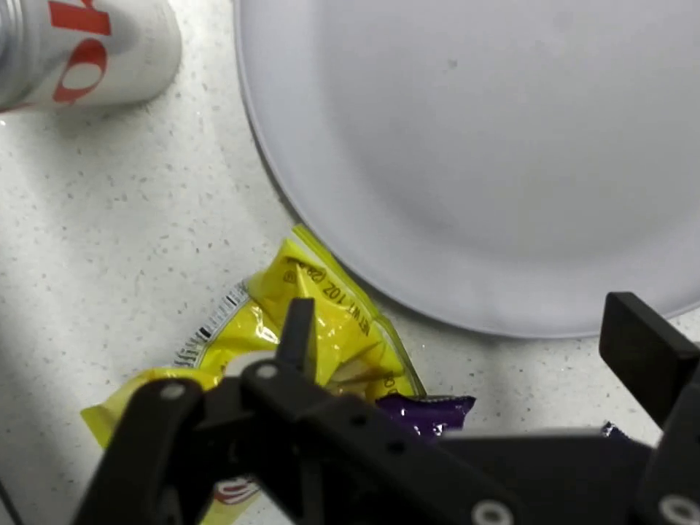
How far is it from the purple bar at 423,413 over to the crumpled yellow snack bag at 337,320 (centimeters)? 6.7cm
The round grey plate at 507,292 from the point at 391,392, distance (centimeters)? 7.6cm
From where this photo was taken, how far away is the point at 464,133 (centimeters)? 23.4cm
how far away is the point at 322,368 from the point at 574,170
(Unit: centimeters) 14.0cm
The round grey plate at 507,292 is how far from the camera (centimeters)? 25.1cm
